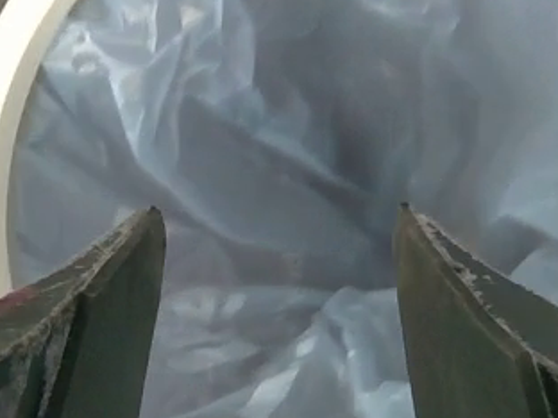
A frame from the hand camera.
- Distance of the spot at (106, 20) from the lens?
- Approximately 0.280 metres.
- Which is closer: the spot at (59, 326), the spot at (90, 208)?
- The spot at (59, 326), by the look of it.
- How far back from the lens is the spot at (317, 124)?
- 0.376 metres, roughly.
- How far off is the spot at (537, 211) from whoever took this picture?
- It's 0.257 metres away.
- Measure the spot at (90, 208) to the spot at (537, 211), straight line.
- Looks like 0.179 metres.
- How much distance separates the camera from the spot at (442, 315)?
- The depth is 0.110 metres.
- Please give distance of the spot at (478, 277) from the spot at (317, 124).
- approx 0.276 metres
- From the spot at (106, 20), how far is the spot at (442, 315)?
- My estimate is 0.216 metres.
